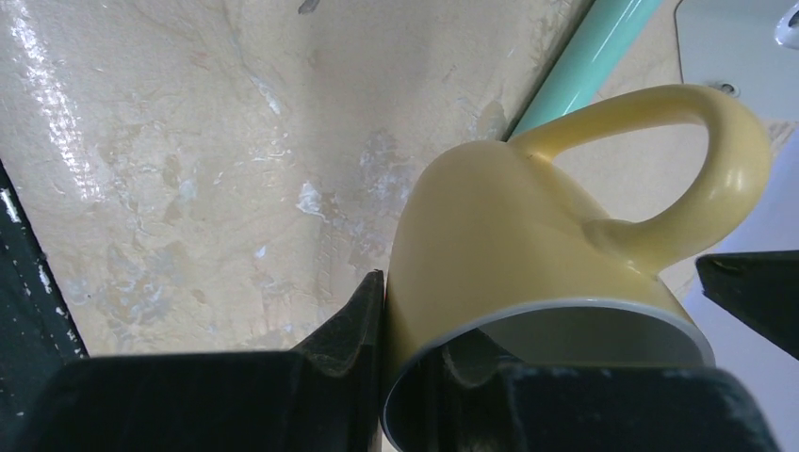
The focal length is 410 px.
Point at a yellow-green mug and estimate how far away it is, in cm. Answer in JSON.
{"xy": [517, 266], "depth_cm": 8.7}
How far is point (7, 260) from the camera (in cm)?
20.5
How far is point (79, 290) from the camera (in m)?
0.23
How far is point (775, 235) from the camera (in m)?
0.53
